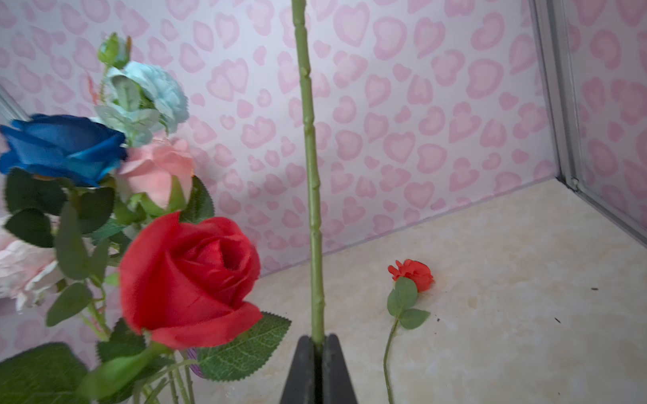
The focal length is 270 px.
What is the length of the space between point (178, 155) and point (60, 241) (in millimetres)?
96

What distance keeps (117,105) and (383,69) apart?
18.97 inches

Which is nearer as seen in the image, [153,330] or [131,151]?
[153,330]

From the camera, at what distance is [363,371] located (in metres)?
0.454

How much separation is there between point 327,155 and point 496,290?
1.405ft

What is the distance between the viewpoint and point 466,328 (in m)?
0.430

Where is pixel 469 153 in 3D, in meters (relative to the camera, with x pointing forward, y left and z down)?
(0.620, -0.331, -0.103)

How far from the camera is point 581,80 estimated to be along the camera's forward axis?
19.11 inches

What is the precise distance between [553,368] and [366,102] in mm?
514

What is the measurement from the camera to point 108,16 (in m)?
0.597

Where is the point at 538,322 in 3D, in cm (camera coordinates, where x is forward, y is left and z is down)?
(38.8, -30.2, 15.9)

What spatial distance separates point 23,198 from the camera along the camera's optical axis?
0.553 feet

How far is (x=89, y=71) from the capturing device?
65.9 cm

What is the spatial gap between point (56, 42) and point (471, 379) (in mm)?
1080

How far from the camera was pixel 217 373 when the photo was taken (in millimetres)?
158

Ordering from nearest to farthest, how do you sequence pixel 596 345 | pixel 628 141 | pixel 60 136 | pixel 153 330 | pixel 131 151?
pixel 153 330, pixel 60 136, pixel 131 151, pixel 596 345, pixel 628 141

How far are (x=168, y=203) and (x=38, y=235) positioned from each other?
0.081 m

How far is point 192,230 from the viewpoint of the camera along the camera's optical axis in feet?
0.382

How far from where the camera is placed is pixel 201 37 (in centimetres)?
59.2

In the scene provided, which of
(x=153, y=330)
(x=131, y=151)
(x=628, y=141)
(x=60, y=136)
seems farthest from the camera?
(x=628, y=141)

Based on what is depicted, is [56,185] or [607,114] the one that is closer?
[56,185]

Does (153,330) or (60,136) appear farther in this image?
(60,136)

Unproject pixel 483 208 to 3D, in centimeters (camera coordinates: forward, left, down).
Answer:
(61.6, -35.9, 1.4)
